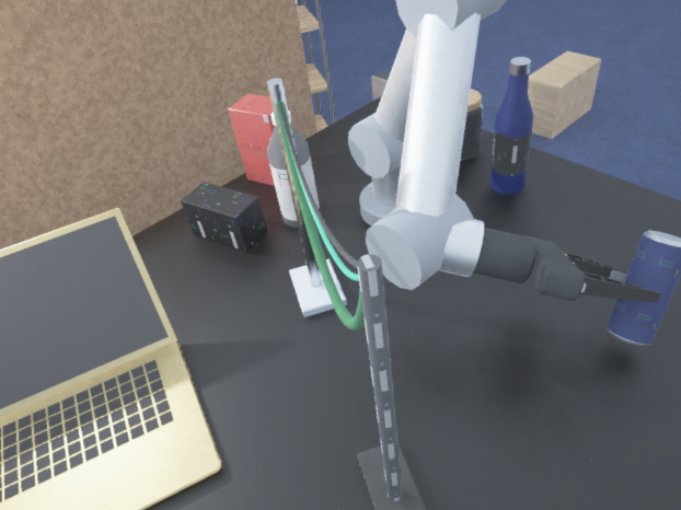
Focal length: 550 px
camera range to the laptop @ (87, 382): 75.7 cm.
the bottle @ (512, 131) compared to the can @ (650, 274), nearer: The can.
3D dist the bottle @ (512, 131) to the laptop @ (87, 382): 75.0 cm.
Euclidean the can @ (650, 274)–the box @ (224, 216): 61.7 cm.
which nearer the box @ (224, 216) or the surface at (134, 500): The surface at (134, 500).
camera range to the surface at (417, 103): 64.4 cm.
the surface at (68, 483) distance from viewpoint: 64.8 cm.
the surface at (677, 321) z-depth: 73.3 cm.
